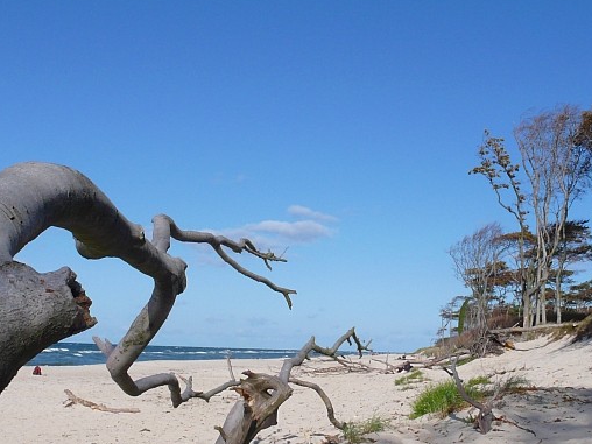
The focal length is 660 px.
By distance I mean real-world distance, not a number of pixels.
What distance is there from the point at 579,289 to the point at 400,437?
3797 centimetres

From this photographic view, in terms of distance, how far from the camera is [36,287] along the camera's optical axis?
140cm

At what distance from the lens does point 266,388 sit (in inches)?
113

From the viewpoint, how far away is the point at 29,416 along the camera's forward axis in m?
11.6

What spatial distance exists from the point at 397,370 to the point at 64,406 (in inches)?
334

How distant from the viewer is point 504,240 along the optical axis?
36.1 m

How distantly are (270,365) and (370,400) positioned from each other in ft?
66.0

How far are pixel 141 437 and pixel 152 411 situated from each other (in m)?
2.78

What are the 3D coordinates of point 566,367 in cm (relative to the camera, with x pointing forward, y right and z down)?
(1335, 559, 301)

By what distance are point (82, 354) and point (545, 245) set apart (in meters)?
35.4

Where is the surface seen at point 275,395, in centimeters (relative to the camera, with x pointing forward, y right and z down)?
(280, -9, 75)

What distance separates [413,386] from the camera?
41.0ft

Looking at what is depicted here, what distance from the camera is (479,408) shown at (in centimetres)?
567

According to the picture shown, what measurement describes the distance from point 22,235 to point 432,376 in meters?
14.7

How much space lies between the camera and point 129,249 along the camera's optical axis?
2458 millimetres

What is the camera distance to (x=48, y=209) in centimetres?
176

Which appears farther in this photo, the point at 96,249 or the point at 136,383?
the point at 136,383

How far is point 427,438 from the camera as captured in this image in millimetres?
5640

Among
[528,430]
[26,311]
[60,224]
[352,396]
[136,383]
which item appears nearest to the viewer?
[26,311]

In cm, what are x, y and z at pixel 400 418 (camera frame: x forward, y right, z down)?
(711, 115, 217)

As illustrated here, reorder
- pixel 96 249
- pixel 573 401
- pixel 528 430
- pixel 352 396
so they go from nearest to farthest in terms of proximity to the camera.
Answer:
1. pixel 96 249
2. pixel 528 430
3. pixel 573 401
4. pixel 352 396

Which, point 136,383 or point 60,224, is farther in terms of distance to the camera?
point 136,383

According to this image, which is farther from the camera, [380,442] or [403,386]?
[403,386]
